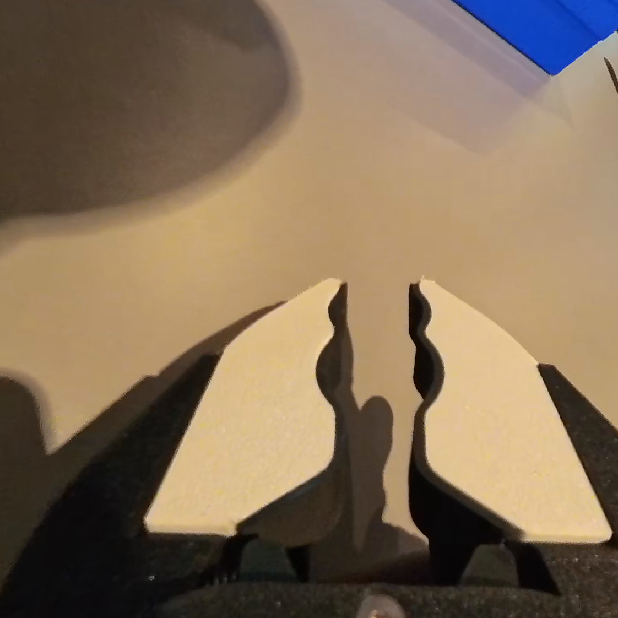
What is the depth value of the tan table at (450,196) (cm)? 25.3
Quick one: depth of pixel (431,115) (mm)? 280
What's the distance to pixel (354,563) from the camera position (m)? 0.143
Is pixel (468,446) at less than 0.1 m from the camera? yes
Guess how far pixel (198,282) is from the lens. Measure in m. 0.162
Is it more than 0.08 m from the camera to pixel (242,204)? yes
